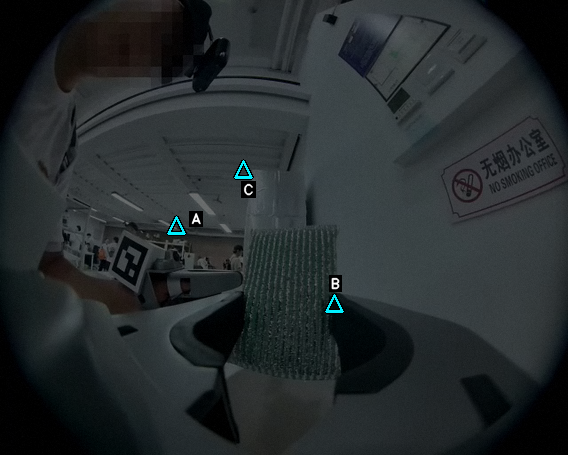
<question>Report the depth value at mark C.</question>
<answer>Around 2.131 meters.</answer>
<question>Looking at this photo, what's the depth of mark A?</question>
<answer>Around 4.737 meters.</answer>
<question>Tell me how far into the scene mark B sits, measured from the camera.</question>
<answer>Around 0.077 meters.</answer>
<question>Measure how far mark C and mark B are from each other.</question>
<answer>Around 2.431 meters.</answer>
